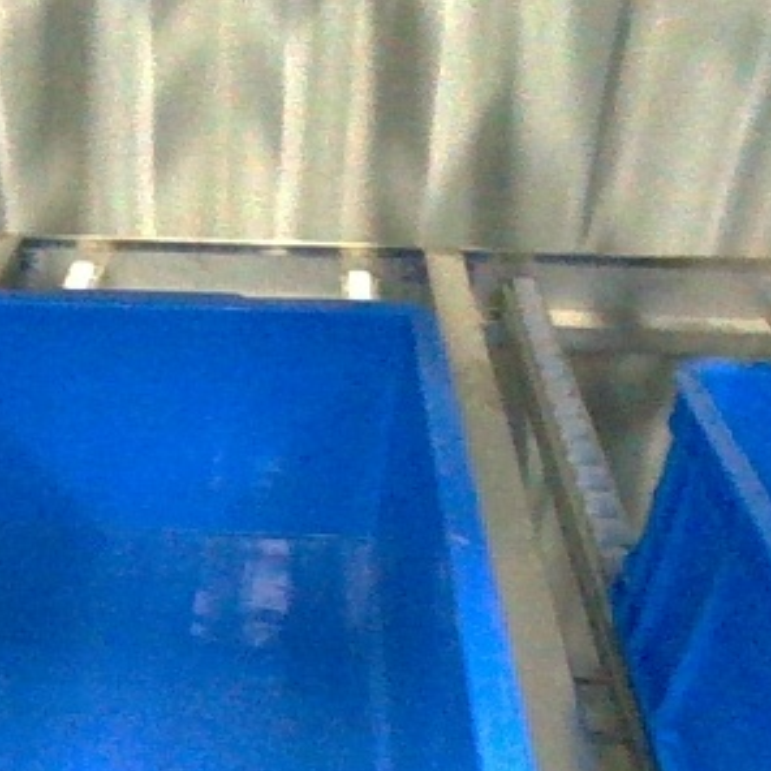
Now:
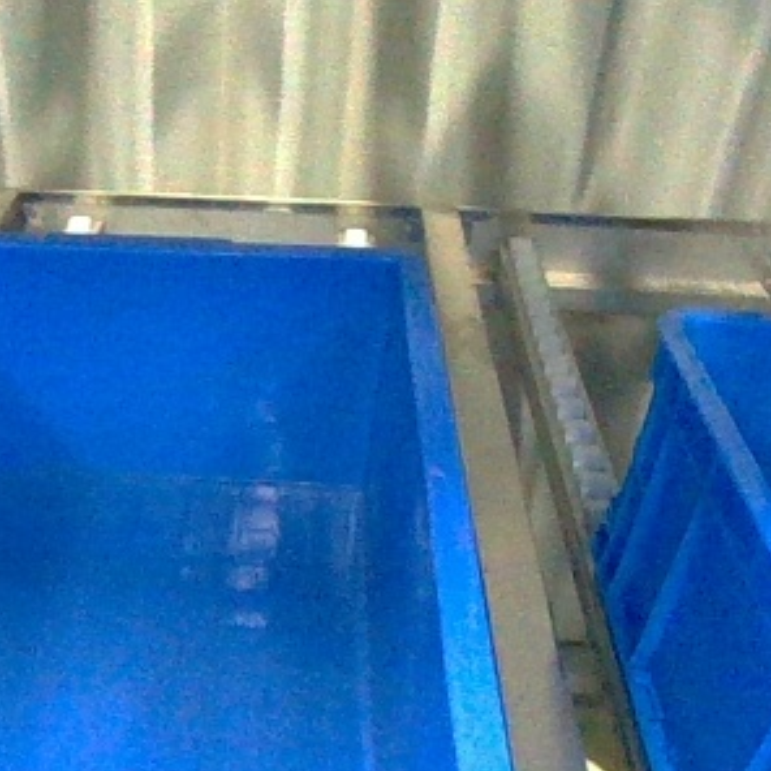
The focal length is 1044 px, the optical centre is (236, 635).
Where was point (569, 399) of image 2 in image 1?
[579, 443]
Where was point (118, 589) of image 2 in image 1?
[129, 648]
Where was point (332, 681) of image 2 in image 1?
[349, 742]
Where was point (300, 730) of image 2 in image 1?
out of view
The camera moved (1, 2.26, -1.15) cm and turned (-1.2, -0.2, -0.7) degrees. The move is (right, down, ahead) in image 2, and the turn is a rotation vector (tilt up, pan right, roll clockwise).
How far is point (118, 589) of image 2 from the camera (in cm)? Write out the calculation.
In image 1: (129, 648)
Lens distortion: small
With the camera's turn undone = (129, 648) rotated by (1.2, 0.2, 0.7) degrees = (133, 625)
Disparity in y = 625 - 589 = 36 px
Pixels from centre = 625 - 635 = -10 px
Depth = (focal length · move down - pixels from centre · move ahead) / disparity = (1044 · 2.26 - (-10) · (-1.15)) / 36 = (2359.44 - 11.5) / 36 = 2347.94 / 36 = 65.2 cm
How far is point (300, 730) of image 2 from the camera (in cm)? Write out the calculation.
In image 1: out of view, so can't triangulate
Depth ≈ 57.1 cm
